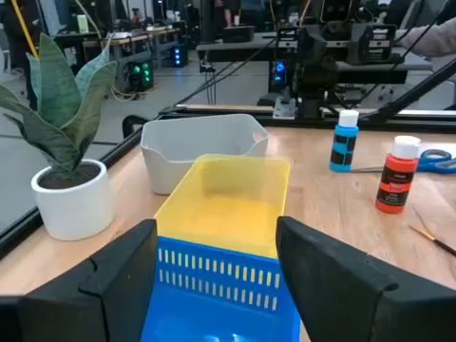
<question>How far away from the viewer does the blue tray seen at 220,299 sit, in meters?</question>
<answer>0.289</answer>
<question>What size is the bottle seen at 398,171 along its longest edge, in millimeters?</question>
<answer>99</answer>
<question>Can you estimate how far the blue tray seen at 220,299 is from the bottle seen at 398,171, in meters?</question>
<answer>0.271</answer>
